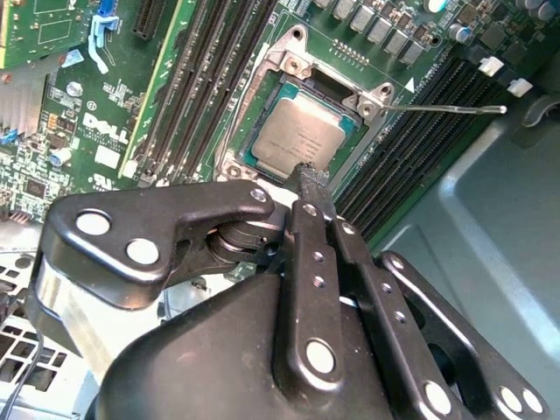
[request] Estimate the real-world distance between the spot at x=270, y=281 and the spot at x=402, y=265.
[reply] About 5.6 cm.
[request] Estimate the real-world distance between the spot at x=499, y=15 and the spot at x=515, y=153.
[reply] About 6.8 cm.
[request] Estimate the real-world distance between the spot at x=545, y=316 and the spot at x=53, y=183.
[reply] About 26.9 cm.
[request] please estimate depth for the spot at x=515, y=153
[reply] About 17.9 cm.
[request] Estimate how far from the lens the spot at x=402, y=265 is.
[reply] About 11.8 cm.
